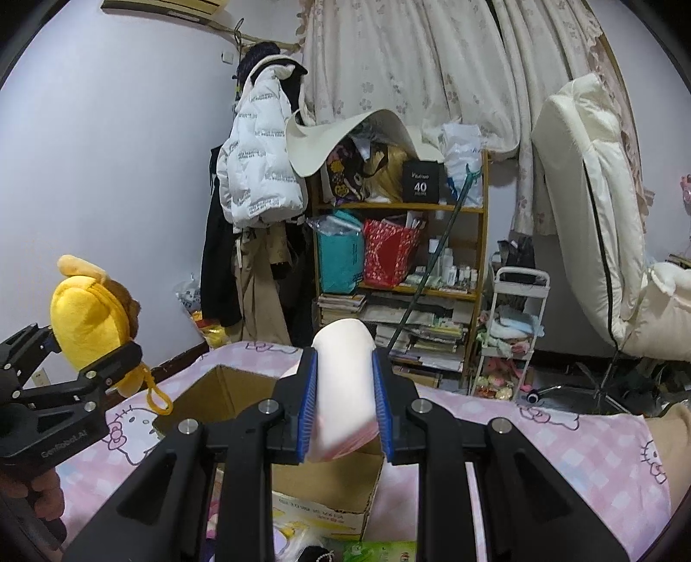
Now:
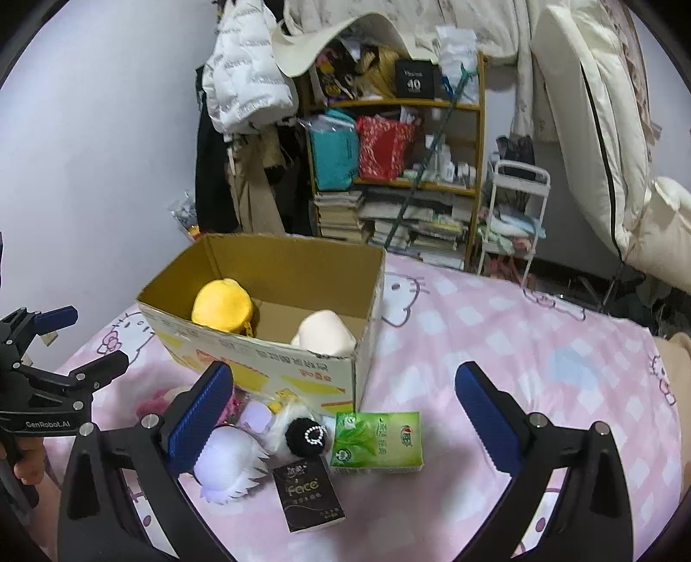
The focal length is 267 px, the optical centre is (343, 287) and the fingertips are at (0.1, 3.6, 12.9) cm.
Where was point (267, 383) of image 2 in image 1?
[282, 515]
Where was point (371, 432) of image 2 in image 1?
[374, 557]
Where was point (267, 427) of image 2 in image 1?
[281, 551]
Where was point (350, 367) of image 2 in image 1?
[362, 518]
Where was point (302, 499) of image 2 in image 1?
out of view
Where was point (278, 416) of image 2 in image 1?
[292, 541]
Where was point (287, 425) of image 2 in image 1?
[301, 551]
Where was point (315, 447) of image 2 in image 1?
out of view
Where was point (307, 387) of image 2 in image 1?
[321, 524]
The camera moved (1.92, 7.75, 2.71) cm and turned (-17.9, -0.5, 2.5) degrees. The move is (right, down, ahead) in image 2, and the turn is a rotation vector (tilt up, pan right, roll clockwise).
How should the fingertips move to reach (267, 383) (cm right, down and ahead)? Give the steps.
In image 1: (282, 515)
Lens distortion: too large to triangulate
Depth by eye: about 22.9 cm
Right of the camera: about -7.1 cm
Down from the camera: about 8.9 cm
Offset = (right, down, depth) - fingertips = (-7.1, 8.9, 22.9) - (0.1, 3.6, 12.9) = (-7.2, 5.3, 10.0) cm
Between the fingers? no
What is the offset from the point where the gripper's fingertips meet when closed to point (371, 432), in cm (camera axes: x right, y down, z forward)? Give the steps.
In image 1: (374, 557)
Lens distortion: too large to triangulate
Depth by eye: about 19.8 cm
Right of the camera: about 2.3 cm
Down from the camera: about 12.1 cm
Offset = (right, down, depth) - fingertips = (2.3, 12.1, 19.8) - (0.1, 3.6, 12.9) = (2.2, 8.5, 6.9) cm
Between the fingers? no
